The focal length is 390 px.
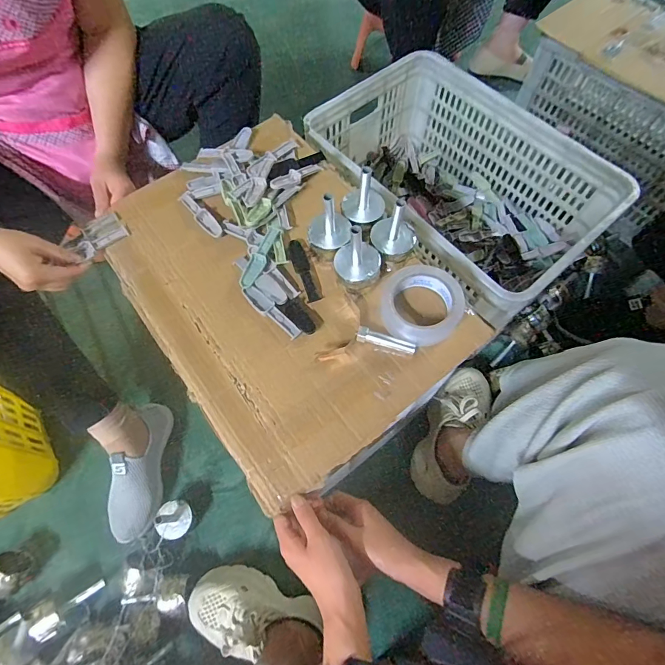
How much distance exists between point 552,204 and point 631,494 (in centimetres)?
65.2

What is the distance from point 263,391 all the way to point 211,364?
0.079 meters

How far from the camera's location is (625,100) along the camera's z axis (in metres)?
0.810

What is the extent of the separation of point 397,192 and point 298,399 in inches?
24.52

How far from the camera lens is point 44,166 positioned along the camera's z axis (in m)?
0.653

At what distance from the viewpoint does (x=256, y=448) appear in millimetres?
459

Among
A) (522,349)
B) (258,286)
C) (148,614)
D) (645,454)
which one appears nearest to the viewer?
(645,454)

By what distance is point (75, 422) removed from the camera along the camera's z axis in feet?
2.205

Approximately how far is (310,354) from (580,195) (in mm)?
630

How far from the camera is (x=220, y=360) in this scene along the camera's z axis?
20.00 inches

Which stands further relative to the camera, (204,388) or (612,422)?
(204,388)

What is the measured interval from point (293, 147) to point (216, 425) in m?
0.465

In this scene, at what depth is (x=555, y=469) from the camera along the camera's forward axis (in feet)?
1.233

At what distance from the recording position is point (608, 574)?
346 mm

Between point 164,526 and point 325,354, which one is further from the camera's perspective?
point 164,526

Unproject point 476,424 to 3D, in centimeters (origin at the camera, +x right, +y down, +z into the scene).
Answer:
(25.1, 16.0, 67.4)

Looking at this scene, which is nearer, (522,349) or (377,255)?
(377,255)

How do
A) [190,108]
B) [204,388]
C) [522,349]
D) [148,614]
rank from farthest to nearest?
[522,349], [190,108], [148,614], [204,388]

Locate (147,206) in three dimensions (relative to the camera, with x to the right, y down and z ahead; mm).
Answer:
(-289, -197, 606)

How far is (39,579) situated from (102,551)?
100 mm

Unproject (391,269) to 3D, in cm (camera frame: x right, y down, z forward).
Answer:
(8.3, -9.0, 55.3)

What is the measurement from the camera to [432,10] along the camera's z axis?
36.89 inches

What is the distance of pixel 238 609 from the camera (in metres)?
0.581
